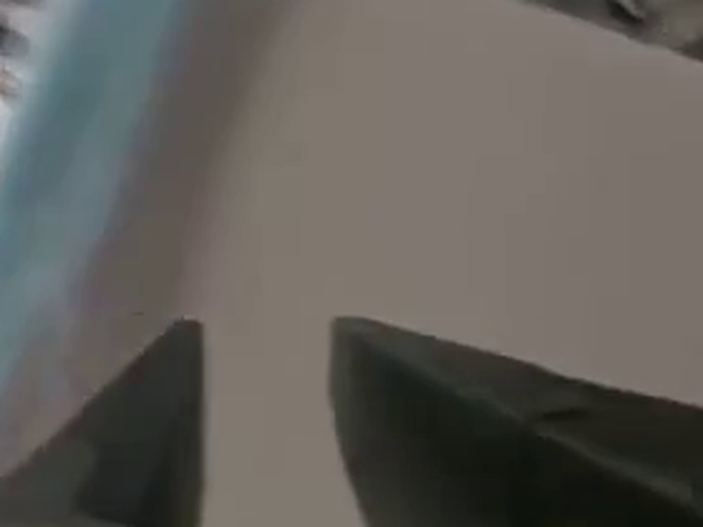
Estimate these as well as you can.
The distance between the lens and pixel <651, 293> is 0.22 m.
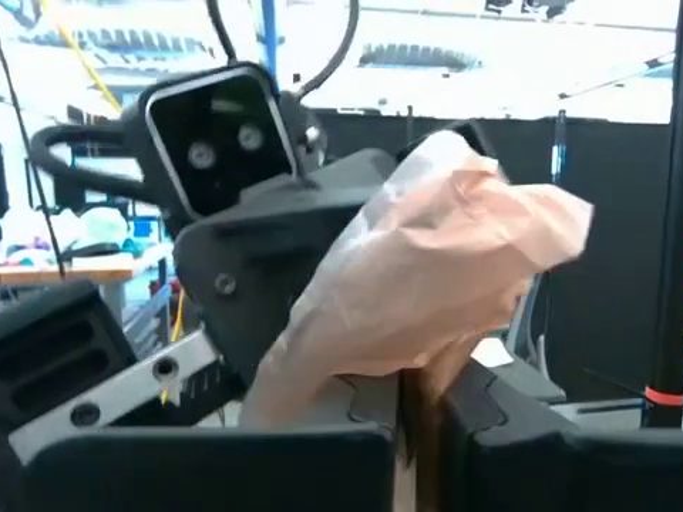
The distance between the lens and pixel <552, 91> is 4.28 m.
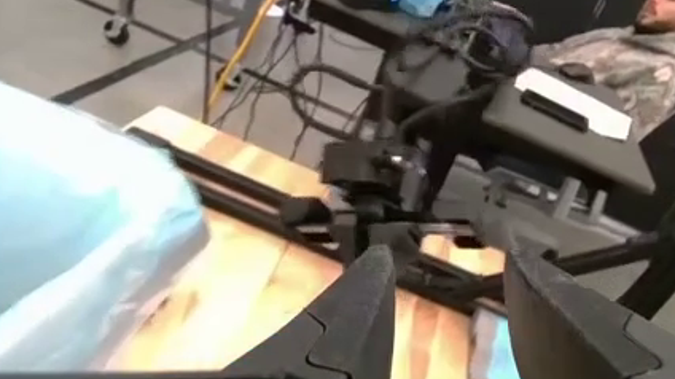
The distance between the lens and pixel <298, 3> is 1.02 m.
